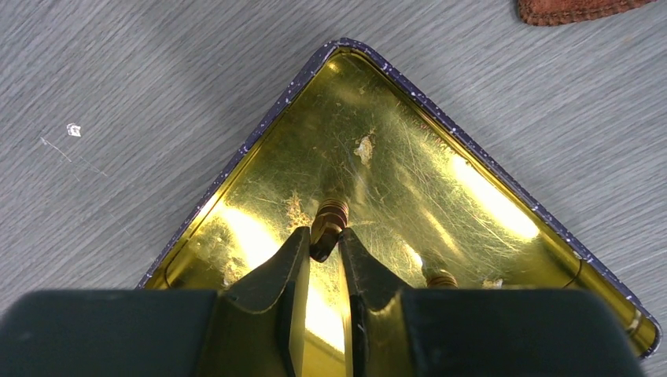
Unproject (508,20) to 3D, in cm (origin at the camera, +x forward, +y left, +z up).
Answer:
(14.4, -7.7, 7.4)

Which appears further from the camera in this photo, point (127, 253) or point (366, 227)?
point (127, 253)

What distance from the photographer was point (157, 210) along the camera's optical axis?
0.189 meters

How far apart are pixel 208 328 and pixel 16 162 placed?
226 millimetres

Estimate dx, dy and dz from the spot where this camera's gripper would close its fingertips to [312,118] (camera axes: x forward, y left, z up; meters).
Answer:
(0.014, 0.005, 0.054)

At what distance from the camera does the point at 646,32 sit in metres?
0.141

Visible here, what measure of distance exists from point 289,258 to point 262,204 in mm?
85

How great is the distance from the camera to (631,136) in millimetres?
155

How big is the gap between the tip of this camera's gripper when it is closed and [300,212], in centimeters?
3.5

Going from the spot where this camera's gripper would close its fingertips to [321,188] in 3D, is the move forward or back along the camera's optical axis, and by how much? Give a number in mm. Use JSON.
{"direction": "forward", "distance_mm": 26}

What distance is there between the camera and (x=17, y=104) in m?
0.175

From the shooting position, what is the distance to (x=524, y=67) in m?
0.150

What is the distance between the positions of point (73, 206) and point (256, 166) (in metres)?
0.113

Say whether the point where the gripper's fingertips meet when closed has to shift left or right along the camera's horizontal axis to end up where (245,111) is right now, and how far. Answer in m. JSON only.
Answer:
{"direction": "left", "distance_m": 0.038}

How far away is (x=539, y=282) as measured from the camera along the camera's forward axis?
0.182 meters

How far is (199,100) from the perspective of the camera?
0.167m

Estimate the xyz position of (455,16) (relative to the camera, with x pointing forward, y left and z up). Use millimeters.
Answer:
(145, -54, 76)

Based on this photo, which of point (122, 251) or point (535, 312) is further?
point (122, 251)

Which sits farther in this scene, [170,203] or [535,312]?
[170,203]

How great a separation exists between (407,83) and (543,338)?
137 millimetres

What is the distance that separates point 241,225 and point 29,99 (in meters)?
0.125

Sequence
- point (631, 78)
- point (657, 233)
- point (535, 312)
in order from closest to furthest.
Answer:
point (535, 312) < point (631, 78) < point (657, 233)

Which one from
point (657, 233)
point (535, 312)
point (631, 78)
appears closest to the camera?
point (535, 312)

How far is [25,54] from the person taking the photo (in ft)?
0.543

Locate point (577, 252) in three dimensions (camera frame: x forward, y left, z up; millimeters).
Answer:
(169, -125, -30)

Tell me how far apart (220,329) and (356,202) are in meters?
0.145

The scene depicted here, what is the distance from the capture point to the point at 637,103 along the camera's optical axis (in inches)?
5.93
